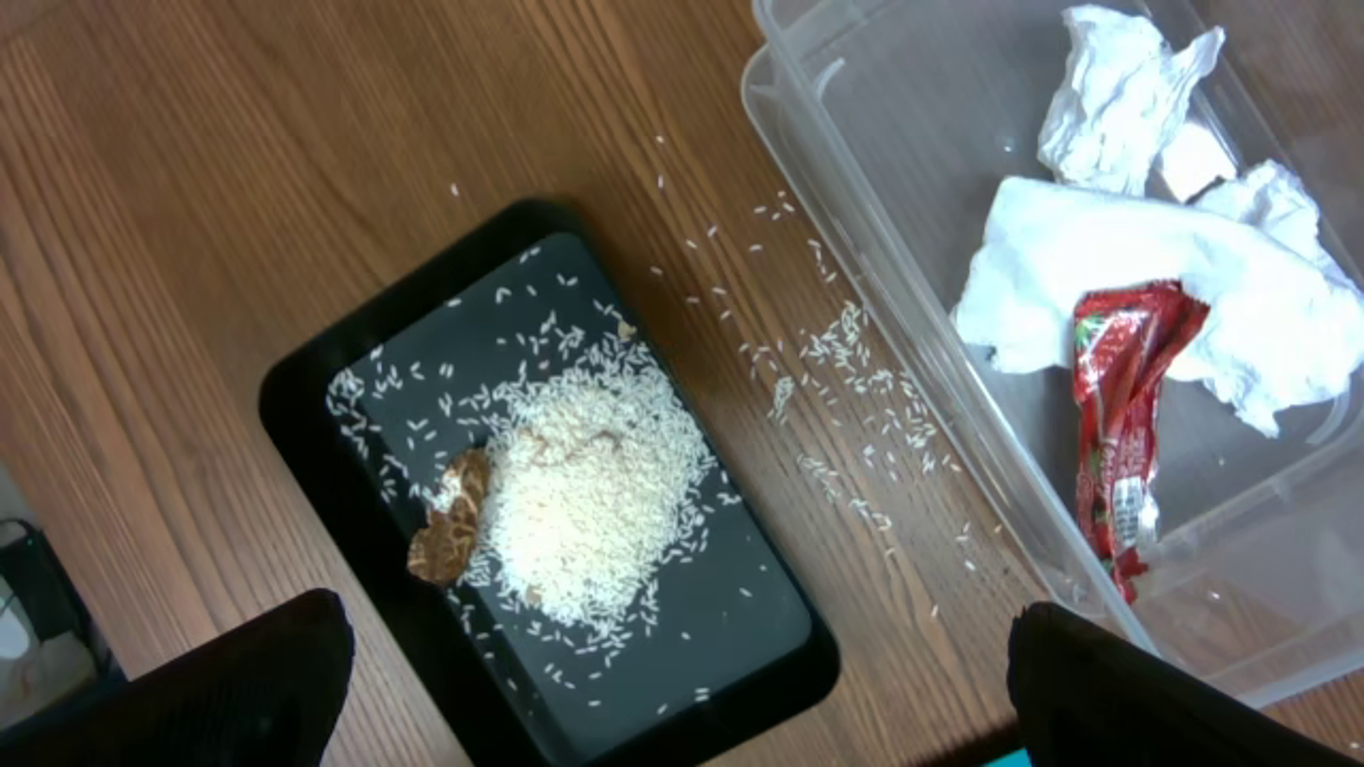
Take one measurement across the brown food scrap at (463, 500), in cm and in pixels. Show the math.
Physical size ≈ 6.8 cm
Edges: (426, 581), (485, 455)
Size in pixels = sqrt((485 - 426)^2 + (581 - 455)^2) = 139 px
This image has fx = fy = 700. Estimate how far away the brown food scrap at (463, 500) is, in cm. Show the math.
Distance = focal length * physical size / size in pixels = 700 * 6.8 / 139 = 34.2 cm
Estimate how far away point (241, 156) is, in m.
0.37
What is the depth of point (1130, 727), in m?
0.07
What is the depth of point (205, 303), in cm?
37.6
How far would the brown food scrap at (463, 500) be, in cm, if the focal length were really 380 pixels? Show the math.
Distance = focal length * physical size / size in pixels = 380 * 6.8 / 139 = 18.6 cm
